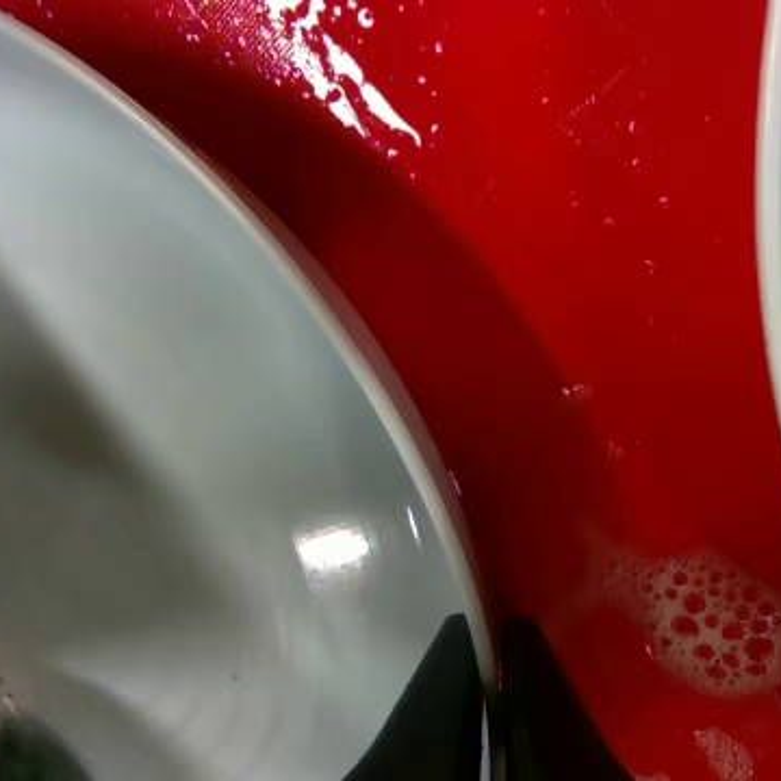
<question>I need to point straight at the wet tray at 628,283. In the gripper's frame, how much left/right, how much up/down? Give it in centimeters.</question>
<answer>Right by 1.6 centimeters, up by 4.9 centimeters.</answer>
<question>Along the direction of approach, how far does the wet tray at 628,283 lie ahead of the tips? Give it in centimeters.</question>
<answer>0.6 centimeters.</answer>
